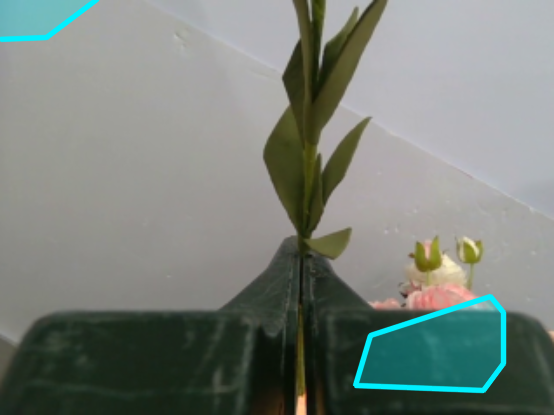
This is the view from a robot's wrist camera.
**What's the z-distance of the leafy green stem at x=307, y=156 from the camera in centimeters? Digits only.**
11.6

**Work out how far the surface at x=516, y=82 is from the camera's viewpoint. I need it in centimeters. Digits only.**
44.4

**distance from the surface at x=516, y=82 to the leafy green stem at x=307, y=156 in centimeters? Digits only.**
46.1

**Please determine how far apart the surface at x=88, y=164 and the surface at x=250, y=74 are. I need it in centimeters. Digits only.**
28.6

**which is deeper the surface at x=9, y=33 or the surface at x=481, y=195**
surface at x=9, y=33

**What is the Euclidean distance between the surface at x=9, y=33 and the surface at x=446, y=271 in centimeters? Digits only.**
69.8

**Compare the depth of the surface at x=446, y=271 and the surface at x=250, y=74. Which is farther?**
surface at x=250, y=74

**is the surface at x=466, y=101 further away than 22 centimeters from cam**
yep

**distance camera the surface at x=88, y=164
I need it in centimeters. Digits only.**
59.6

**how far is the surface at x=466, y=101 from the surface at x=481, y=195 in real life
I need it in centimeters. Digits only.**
12.6

